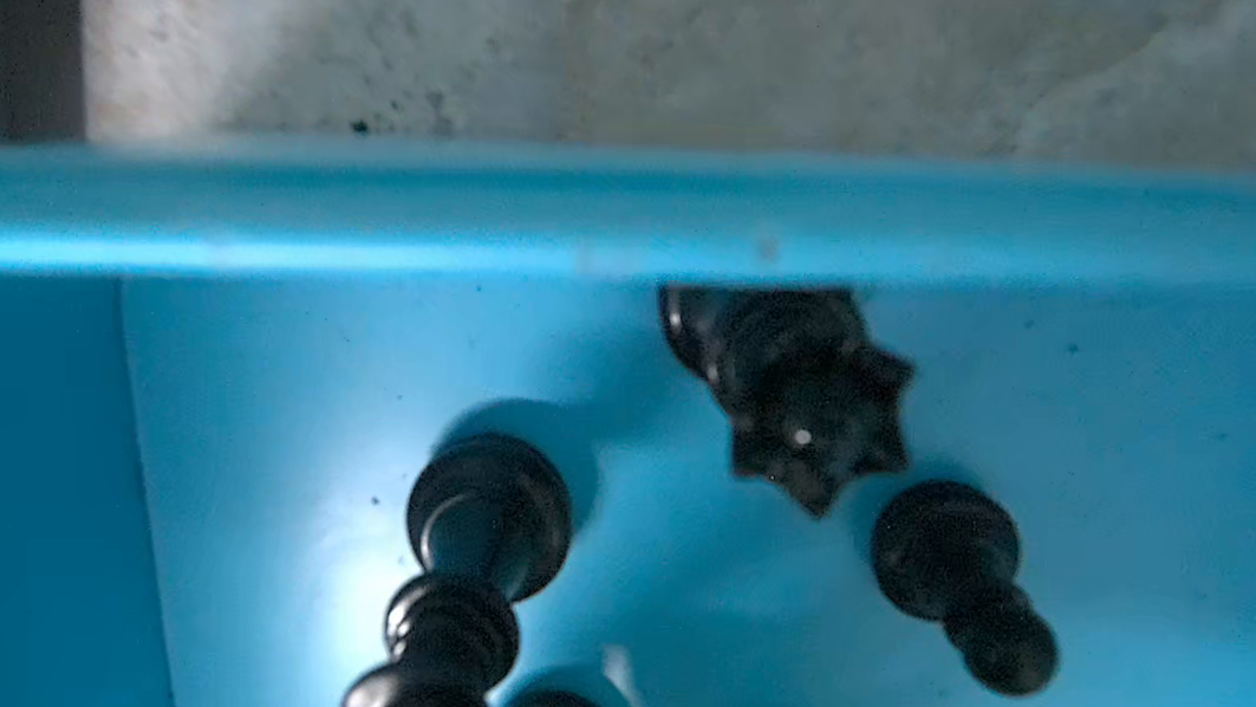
> Looking at this picture, how long is the black pawn at [948, 545]?
22 mm
> Work out how far the black pawn at [948, 545] is from the camera's viewpoint.
86 mm
